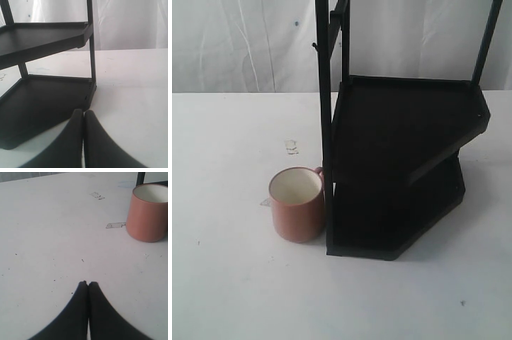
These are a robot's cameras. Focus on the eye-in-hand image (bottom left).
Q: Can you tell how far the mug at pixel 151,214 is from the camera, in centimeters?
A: around 29.9 cm
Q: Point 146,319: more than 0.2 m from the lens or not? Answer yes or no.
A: yes
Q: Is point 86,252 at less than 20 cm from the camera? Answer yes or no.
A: no
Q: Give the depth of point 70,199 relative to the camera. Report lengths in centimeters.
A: around 50.3 cm
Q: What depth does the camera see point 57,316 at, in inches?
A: around 9.6 in
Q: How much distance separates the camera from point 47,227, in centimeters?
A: around 40.6 cm
